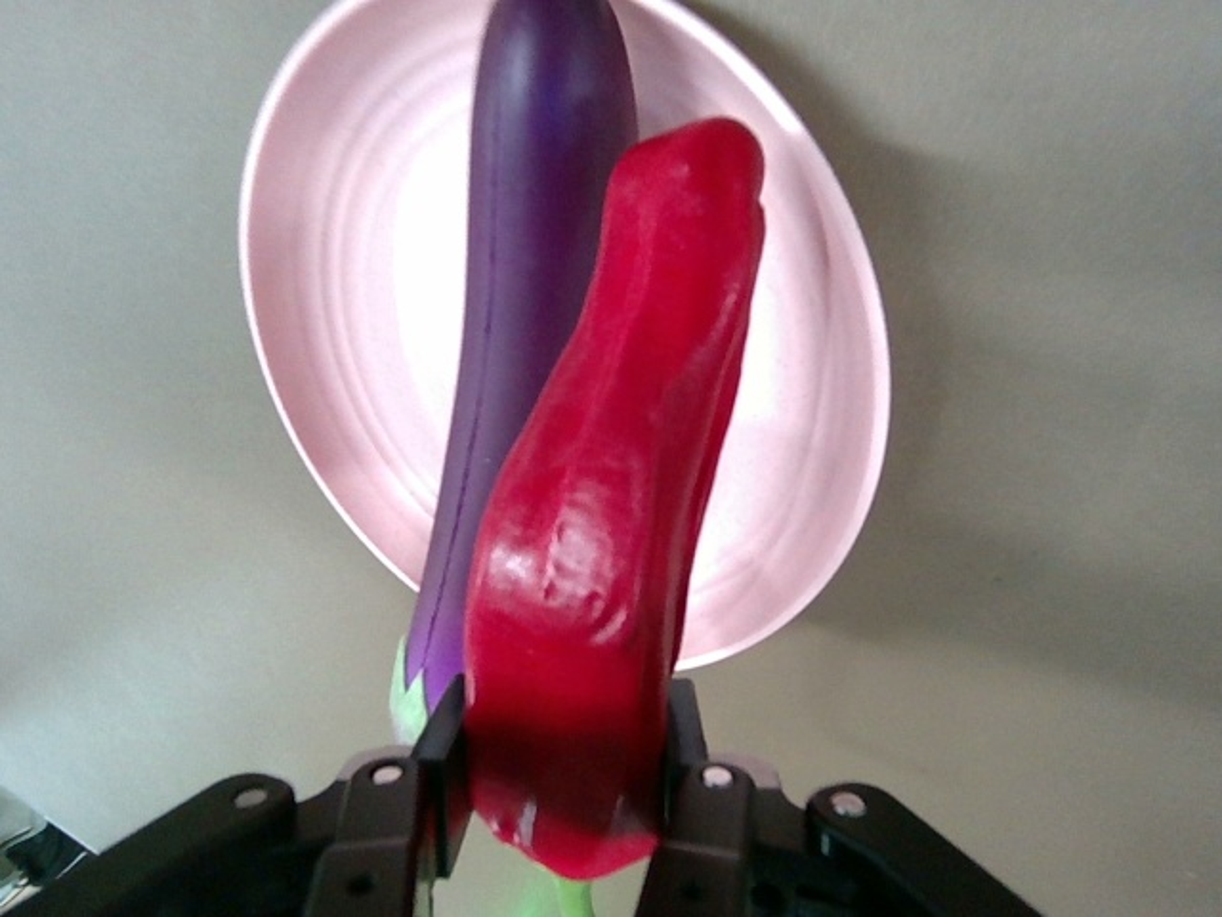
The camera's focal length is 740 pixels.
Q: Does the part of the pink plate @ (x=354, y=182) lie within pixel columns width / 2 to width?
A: No
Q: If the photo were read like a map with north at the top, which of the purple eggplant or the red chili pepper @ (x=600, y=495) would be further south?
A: The red chili pepper
